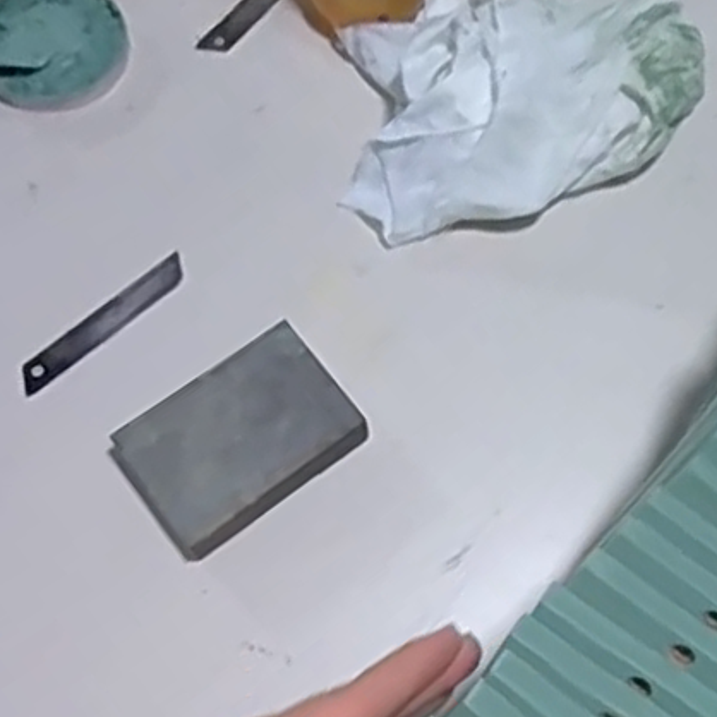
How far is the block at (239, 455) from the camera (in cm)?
48.1
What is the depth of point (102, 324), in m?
0.507
